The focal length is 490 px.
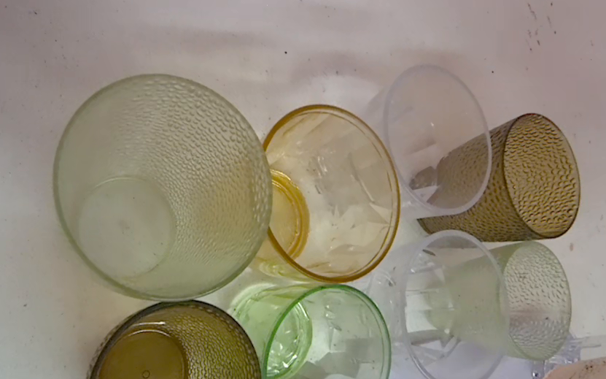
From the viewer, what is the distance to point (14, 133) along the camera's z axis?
0.26m

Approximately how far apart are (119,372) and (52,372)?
32 mm

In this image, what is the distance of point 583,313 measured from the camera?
459mm

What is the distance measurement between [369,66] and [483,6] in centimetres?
15.9

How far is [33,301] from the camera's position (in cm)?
24.7

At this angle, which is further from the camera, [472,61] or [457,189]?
[472,61]

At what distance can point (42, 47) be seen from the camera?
0.28 m

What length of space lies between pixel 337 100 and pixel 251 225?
18.4cm

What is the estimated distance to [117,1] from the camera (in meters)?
0.30

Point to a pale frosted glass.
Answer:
[163, 183]

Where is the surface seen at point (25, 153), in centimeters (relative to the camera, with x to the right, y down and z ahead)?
(-14.5, -1.6, 26.0)

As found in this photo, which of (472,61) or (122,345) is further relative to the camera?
(472,61)

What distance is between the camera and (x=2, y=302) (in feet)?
0.79

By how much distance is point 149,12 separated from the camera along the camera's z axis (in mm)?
308

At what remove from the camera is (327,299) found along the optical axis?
0.864ft

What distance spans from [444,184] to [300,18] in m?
0.15

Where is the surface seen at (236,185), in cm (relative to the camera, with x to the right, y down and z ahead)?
(-2.9, -0.1, 21.4)
